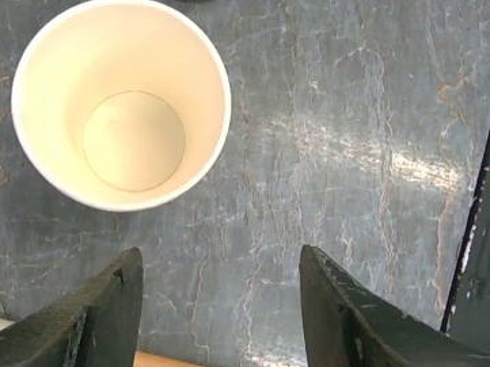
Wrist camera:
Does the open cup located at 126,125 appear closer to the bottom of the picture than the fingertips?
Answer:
no
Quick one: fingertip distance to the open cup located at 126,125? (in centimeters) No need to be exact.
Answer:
19 cm
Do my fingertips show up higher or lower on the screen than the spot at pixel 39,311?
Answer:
higher
